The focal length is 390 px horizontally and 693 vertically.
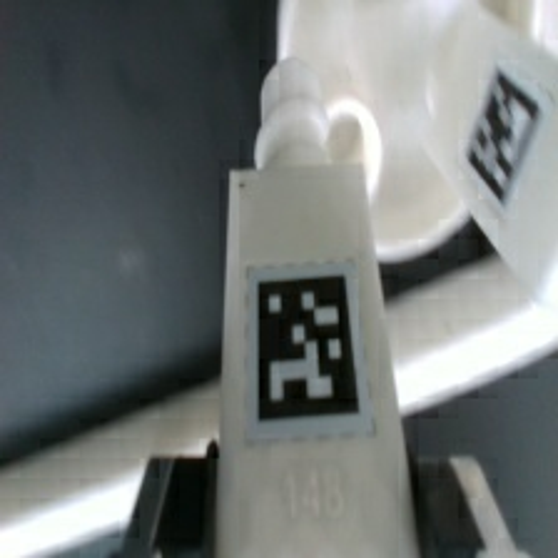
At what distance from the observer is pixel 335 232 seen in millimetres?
90

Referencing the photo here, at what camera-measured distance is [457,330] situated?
201mm

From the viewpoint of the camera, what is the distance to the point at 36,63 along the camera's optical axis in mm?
179

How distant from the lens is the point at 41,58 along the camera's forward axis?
0.585 ft

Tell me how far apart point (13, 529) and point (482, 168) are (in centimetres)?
26.7

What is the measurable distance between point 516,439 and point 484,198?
0.180 metres

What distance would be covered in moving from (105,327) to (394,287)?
0.165 meters

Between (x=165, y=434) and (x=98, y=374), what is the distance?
1.80 inches

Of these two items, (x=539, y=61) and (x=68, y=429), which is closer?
(x=539, y=61)

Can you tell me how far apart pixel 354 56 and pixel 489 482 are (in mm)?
207

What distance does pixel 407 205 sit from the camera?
189mm

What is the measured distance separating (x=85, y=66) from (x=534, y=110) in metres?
0.178

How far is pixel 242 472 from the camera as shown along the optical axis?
0.231 ft

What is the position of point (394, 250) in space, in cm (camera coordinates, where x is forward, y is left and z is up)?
(17.9, -5.1, 0.6)

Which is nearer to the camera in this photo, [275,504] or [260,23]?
[275,504]

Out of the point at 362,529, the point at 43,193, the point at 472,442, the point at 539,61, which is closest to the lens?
the point at 362,529

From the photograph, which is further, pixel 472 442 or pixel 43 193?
pixel 472 442

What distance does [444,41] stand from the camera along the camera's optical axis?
0.174 meters

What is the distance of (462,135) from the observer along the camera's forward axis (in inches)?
5.66

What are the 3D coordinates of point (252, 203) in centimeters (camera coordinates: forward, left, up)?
(9.3, 0.7, 1.0)

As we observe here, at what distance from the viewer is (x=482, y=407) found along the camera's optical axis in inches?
10.11

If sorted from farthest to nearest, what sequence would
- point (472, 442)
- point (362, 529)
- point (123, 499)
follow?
1. point (472, 442)
2. point (123, 499)
3. point (362, 529)

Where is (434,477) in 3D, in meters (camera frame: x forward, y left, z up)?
(0.077, -0.030, -0.022)
